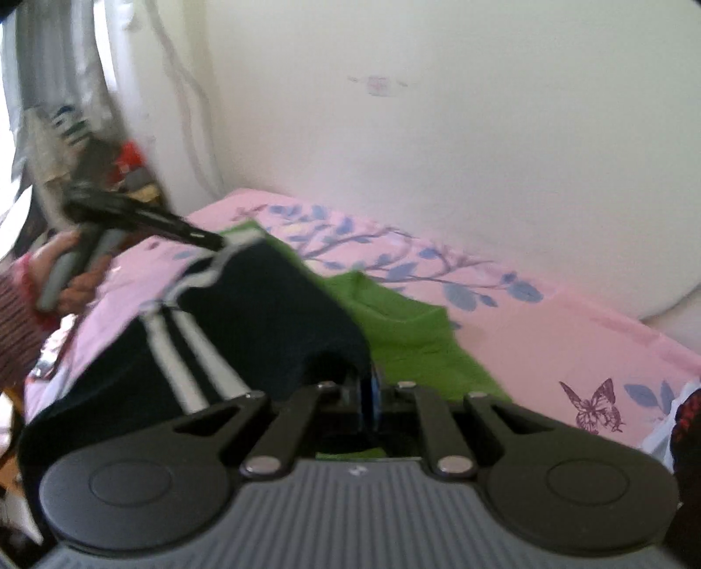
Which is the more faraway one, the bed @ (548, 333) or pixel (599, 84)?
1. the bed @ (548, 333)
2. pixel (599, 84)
1

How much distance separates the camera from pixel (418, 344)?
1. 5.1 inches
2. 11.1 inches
2

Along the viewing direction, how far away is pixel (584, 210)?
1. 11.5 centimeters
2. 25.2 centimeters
2

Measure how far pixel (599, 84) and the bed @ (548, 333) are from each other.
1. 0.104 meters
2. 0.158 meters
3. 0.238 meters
3

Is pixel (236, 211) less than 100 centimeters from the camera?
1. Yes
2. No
1

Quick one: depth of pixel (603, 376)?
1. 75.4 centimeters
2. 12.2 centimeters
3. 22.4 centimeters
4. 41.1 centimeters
3

